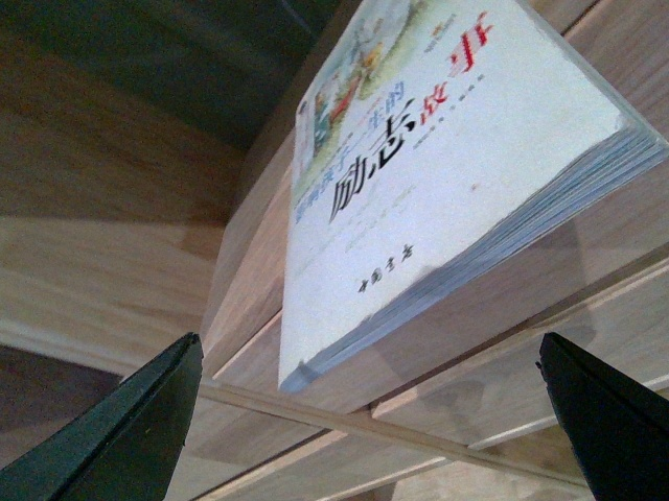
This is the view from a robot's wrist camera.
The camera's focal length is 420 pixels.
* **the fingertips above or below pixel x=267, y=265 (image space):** below
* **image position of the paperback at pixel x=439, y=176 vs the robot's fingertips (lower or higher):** higher
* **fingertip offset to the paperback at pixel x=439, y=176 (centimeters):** right: 2.2, up: 2.9, forward: 4.0
